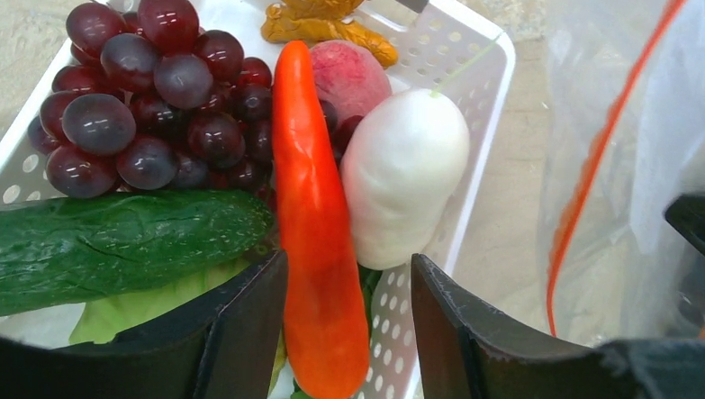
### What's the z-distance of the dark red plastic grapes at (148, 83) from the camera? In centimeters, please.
15

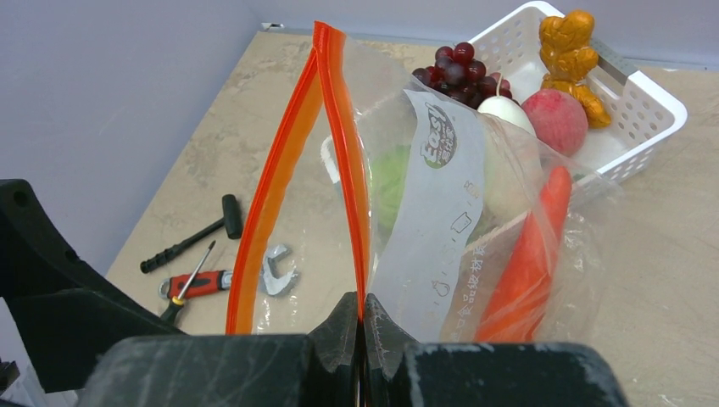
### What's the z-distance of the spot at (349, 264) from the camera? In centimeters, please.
46

